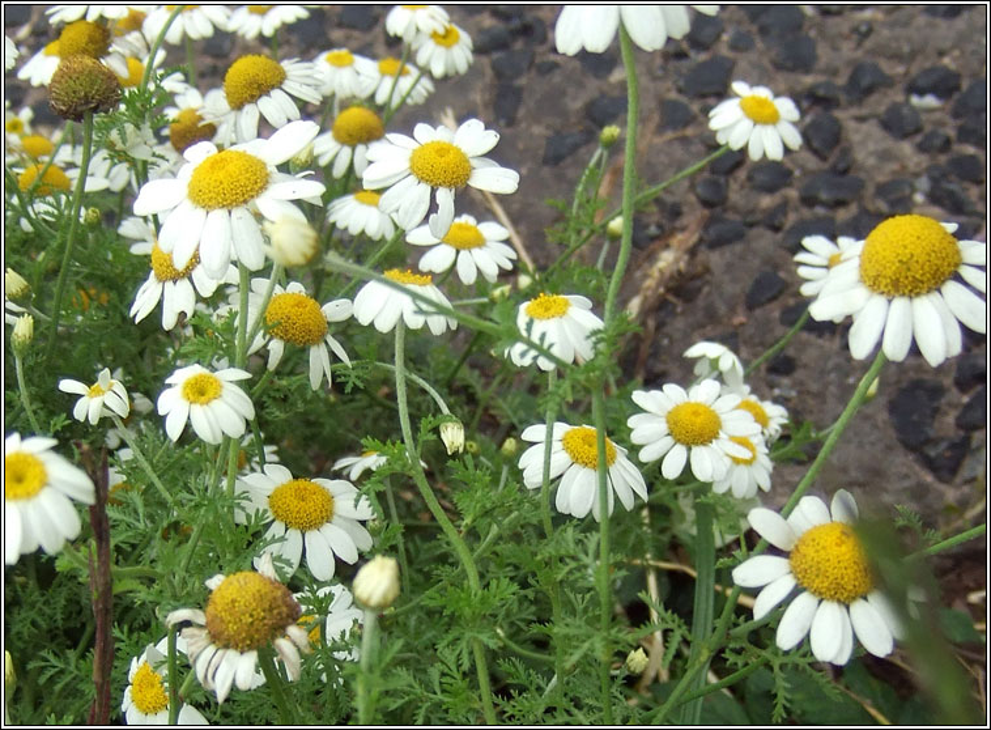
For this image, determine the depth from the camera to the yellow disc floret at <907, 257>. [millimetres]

232

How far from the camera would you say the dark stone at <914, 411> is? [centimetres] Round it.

37

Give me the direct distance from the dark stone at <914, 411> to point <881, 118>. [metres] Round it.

0.09

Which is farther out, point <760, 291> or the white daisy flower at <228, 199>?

point <760, 291>

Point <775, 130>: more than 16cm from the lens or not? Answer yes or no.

Yes

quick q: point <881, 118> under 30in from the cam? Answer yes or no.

Yes

